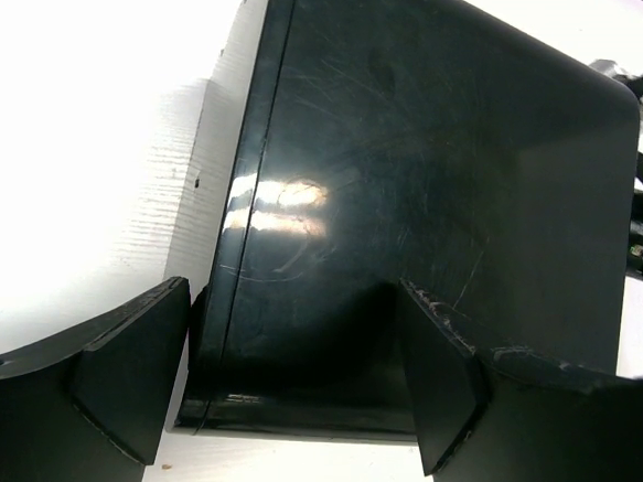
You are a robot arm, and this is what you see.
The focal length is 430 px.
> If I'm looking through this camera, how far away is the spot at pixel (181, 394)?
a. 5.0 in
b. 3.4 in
a
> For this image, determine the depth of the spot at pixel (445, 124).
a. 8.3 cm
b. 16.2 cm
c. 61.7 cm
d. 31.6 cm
b
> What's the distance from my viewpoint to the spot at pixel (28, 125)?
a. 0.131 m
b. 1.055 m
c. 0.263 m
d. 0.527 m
c
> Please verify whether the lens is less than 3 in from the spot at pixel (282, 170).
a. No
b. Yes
a
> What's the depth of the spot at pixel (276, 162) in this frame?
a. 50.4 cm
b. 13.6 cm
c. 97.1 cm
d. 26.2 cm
b
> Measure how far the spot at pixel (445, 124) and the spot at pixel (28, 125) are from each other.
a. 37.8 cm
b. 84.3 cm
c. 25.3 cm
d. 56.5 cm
c
